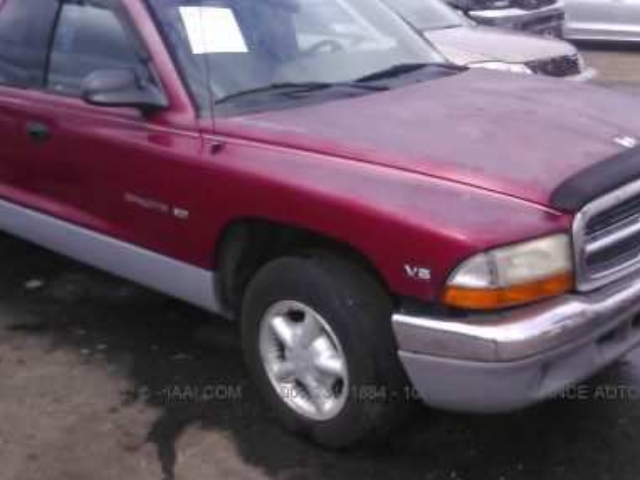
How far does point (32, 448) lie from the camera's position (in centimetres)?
384

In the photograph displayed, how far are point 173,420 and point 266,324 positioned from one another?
67 centimetres

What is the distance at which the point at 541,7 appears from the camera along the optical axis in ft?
37.8

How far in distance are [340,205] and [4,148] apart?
7.81 ft

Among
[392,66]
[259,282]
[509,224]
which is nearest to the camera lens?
[509,224]

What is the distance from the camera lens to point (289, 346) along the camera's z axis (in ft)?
12.0

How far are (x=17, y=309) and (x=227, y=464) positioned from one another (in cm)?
212

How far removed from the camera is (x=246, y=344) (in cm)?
383

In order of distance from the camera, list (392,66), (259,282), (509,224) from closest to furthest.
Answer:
(509,224), (259,282), (392,66)

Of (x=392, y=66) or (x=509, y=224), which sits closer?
(x=509, y=224)

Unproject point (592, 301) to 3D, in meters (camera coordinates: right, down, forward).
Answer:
(0.91, 0.20, 3.26)

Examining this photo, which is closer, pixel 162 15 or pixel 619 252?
pixel 619 252

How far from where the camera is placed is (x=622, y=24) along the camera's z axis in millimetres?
14808

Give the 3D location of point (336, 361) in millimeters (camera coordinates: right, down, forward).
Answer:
(60, 444, 3522)

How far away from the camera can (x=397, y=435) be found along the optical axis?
3.86m

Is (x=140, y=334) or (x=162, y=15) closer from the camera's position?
(x=162, y=15)

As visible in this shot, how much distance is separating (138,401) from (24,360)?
0.79 meters

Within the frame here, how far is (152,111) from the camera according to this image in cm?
396

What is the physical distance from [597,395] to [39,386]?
8.12ft

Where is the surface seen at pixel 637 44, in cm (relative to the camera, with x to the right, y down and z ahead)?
(503, -311, 1525)

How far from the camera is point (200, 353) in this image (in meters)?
4.66

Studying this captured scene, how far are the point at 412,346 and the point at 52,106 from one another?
228cm

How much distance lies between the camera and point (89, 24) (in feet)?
14.6
